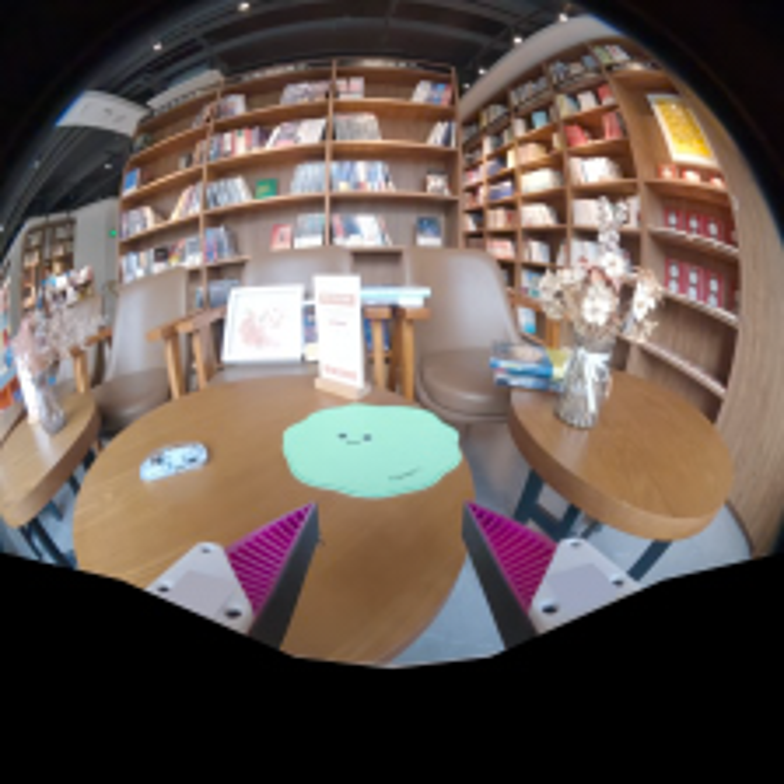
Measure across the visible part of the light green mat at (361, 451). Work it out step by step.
Actual size ≈ 24.2 cm
Endpoints: (285, 451), (460, 451)
Apparent size = 460 - 285 = 175 px
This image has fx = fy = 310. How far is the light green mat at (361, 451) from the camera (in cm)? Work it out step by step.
Depth = focal length × actual size / apparent size = 310 × 24.2 / 175 = 42.9 cm
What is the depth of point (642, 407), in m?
0.529
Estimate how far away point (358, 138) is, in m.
1.479
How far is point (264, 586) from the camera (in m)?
0.079
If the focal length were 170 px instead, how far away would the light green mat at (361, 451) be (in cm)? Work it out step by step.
Depth = focal length × actual size / apparent size = 170 × 24.2 / 175 = 23.5 cm
